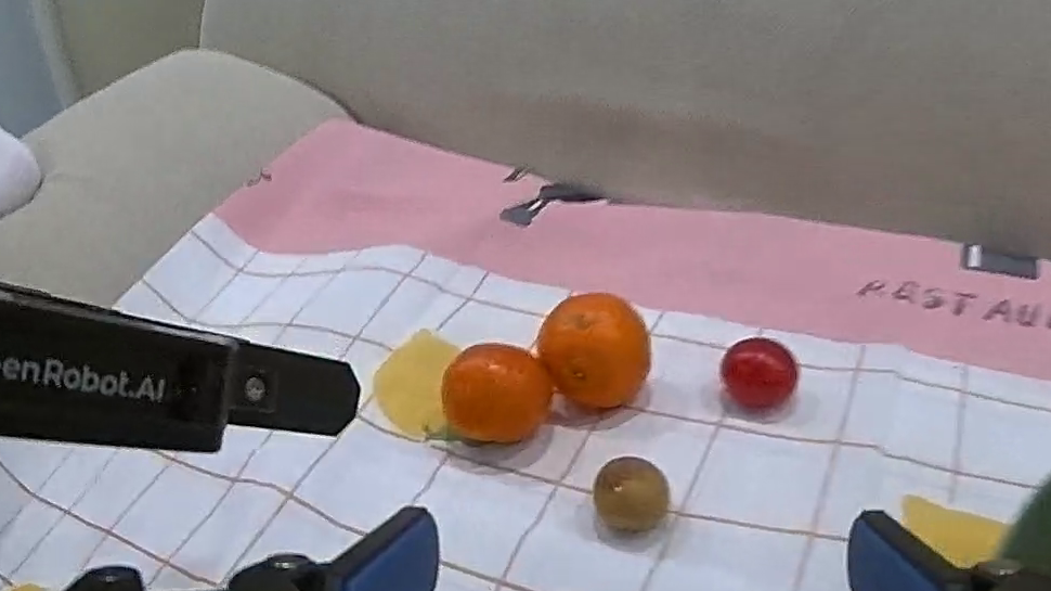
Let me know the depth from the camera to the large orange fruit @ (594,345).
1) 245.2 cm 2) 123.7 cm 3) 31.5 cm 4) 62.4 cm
3)
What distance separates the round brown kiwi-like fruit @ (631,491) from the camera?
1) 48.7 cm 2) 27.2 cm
2)
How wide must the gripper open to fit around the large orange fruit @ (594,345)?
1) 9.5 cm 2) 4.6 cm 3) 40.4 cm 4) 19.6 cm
2)
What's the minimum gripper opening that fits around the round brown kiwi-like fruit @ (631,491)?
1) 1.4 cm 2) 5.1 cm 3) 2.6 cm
3)
